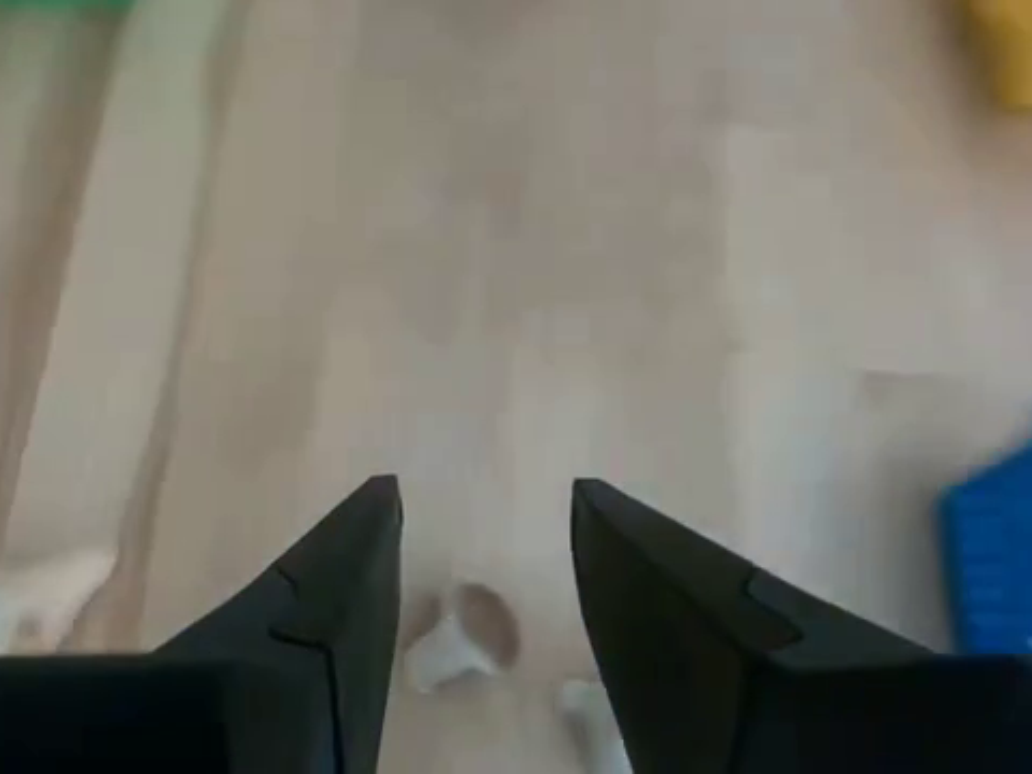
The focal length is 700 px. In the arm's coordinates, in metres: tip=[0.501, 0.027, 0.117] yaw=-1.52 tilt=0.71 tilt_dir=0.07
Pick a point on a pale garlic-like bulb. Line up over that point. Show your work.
Pale garlic-like bulb: pixel (456, 641)
Going straight down, the gripper lands at: (459, 576)
Gap right in the image ≈ -0.001 m
Gap up in the image ≈ -0.019 m
Image right, in the arm's axes = (cos(yaw), sin(yaw)) = (cos(-1.52), sin(-1.52)) = (0.051, -0.999)
Image up, in the arm's axes = (-sin(yaw), cos(yaw)) = (0.999, 0.051)
Move = gap right × image right + gap up × image up = -0.001 × (0.051, -0.999) + (-0.019) × (0.999, 0.051) = (-0.019, 0.000) m
New position = tip + move = (0.501, 0.027) + (-0.019, 0.000) = (0.482, 0.027) m
Length of the move = √((-0.019)² + 0.000²) = 0.019 m
Already lined up (within 0.02 m)? 0.019 < 0.02, so yes
